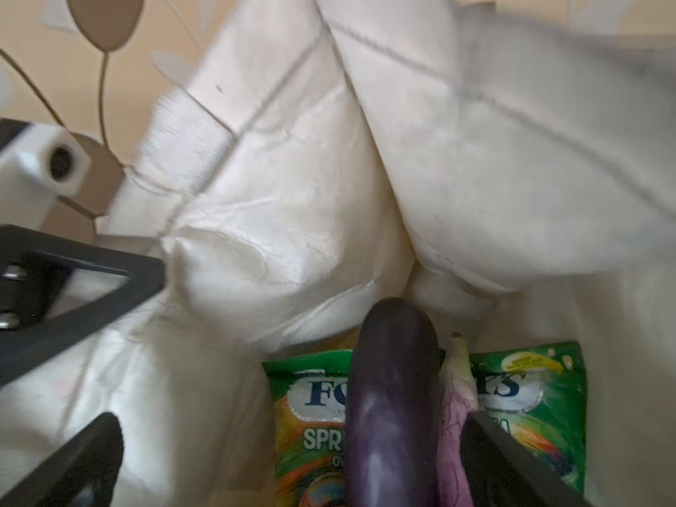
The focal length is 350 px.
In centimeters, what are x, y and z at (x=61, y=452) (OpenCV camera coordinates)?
(-5.9, 4.0, 6.9)

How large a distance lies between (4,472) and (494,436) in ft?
0.56

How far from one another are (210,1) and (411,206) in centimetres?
41.8

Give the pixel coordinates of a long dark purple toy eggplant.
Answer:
(391, 416)

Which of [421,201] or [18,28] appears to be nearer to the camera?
[421,201]

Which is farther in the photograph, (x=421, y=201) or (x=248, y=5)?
(x=421, y=201)

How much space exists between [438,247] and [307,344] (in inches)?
4.19

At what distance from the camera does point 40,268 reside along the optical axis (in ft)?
0.49

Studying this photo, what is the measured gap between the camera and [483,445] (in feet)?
0.30

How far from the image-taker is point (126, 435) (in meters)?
0.15

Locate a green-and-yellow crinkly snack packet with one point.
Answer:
(308, 448)

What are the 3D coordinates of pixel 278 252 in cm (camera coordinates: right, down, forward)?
(-3.3, -0.1, 18.3)

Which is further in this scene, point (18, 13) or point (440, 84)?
point (18, 13)

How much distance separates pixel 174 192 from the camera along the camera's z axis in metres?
0.16

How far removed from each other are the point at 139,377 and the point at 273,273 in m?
0.08

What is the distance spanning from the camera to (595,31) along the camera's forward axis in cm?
41.0

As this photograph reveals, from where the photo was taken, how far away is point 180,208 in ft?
0.55

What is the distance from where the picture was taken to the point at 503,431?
9.1 cm

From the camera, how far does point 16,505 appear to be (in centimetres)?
5.7
